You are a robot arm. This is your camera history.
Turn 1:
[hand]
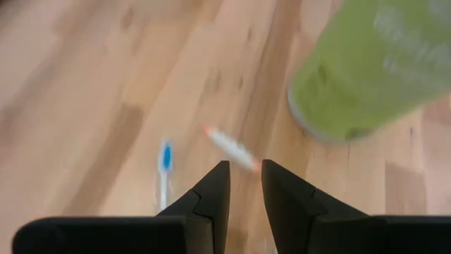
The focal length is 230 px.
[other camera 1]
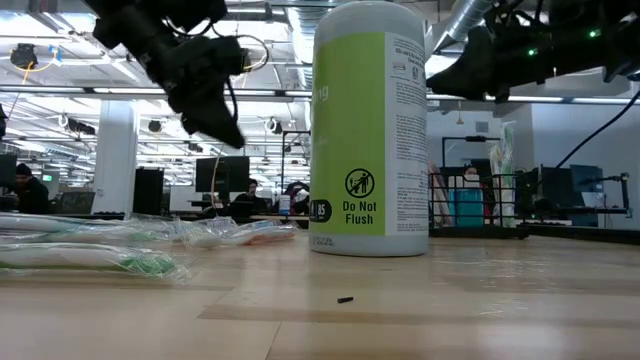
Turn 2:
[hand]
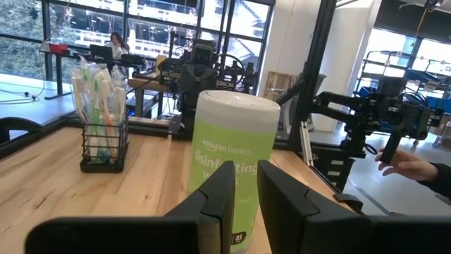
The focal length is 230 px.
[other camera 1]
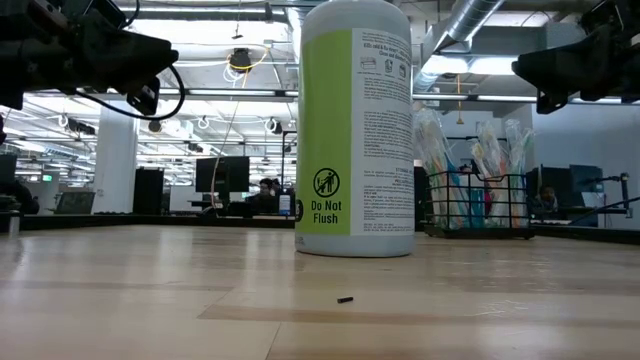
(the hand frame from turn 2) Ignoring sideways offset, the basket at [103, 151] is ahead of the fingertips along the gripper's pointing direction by 32 centimetres.
